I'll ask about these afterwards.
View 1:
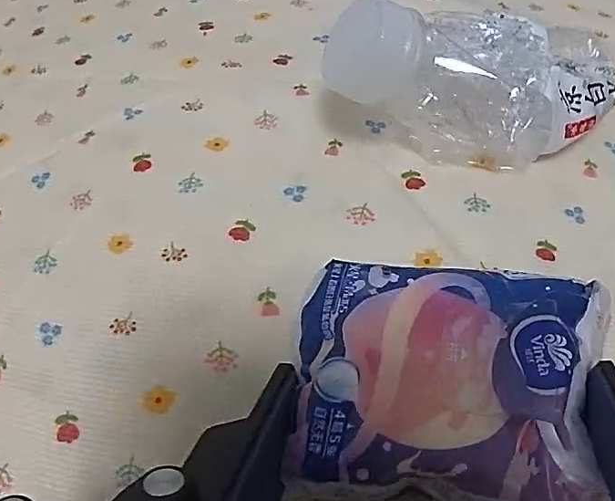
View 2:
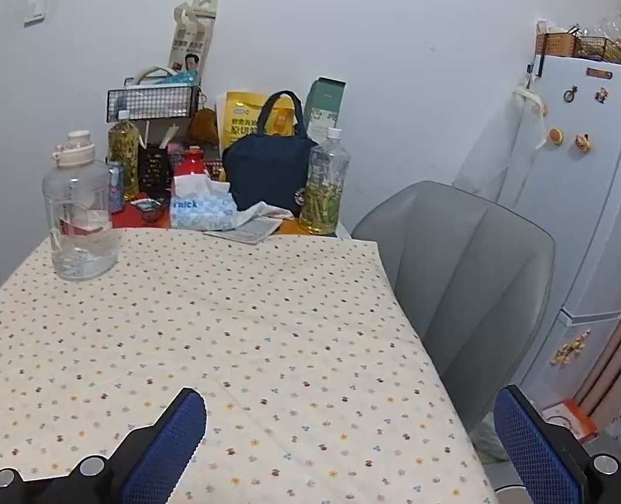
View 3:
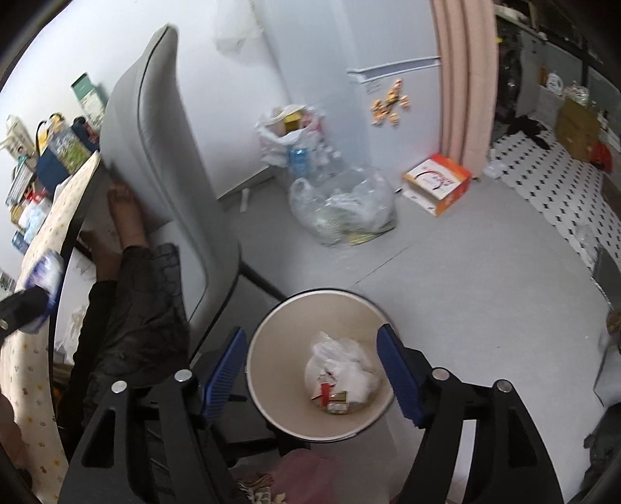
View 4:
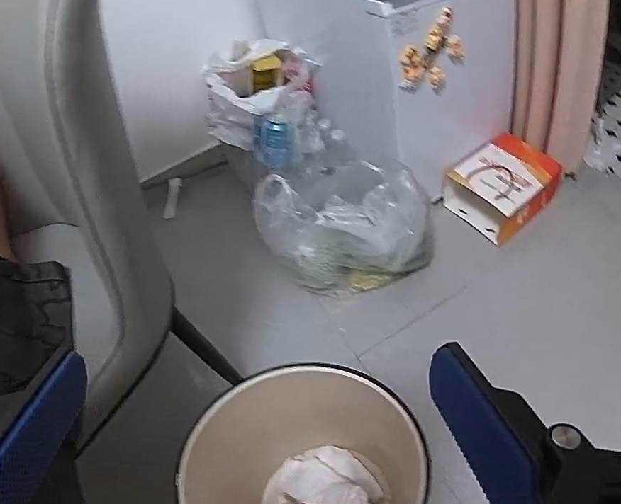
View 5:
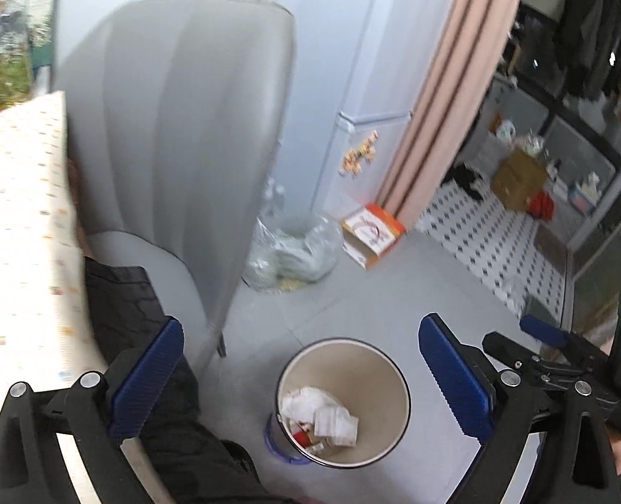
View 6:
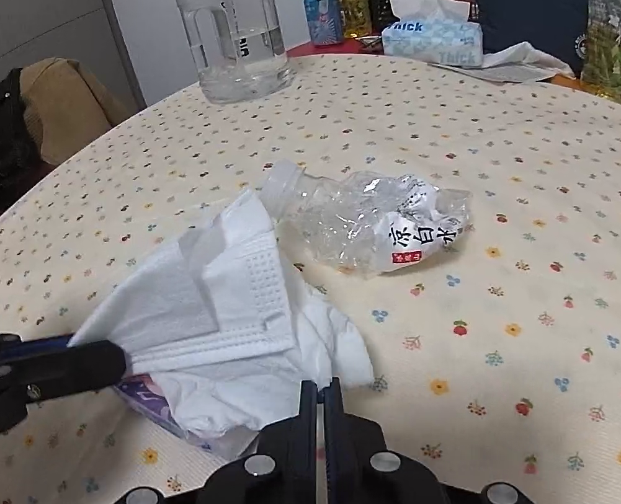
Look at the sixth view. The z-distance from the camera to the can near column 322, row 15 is 60 cm.
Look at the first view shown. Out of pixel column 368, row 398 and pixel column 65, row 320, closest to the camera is pixel column 368, row 398.
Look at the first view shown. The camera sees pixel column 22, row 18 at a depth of 25 cm.
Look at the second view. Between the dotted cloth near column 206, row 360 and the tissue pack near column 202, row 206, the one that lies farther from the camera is the tissue pack.
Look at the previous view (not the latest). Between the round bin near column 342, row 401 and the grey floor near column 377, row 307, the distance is 52 cm.
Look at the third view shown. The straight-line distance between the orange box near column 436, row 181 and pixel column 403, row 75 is 45 cm.
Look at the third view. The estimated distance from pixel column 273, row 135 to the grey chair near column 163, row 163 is 67 cm.
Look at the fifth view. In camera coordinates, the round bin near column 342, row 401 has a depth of 65 cm.
